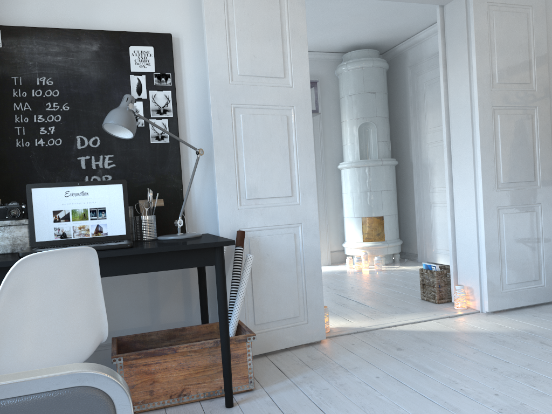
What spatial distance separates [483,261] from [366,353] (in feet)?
4.12

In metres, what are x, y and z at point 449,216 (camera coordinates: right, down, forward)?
(1.36, 0.01, 3.75)

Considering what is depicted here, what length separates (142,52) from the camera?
267cm

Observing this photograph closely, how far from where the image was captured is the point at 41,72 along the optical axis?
2.51 meters

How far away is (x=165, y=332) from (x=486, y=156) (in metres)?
2.49

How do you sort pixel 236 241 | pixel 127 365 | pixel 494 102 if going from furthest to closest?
pixel 494 102 → pixel 236 241 → pixel 127 365

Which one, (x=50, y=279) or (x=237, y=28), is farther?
(x=237, y=28)

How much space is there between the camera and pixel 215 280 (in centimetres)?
288

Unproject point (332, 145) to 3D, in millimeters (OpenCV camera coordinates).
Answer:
(766, -950, 6440)

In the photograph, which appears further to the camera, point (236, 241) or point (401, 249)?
point (401, 249)

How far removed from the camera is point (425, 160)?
19.4 ft

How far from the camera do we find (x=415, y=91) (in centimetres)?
596

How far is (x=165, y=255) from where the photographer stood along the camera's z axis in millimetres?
2072

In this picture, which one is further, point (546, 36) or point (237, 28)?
point (546, 36)

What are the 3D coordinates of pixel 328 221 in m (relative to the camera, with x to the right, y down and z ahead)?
(0.69, 0.07, 6.36)

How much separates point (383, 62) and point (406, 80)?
45 cm

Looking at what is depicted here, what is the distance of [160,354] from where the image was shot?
2170mm

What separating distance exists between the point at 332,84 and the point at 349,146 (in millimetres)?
951

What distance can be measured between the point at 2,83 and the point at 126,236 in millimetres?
1036

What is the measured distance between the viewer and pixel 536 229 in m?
3.56

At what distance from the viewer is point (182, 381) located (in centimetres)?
222

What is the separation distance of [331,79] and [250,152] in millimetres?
4017

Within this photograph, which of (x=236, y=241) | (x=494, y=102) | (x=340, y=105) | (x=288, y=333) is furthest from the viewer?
(x=340, y=105)
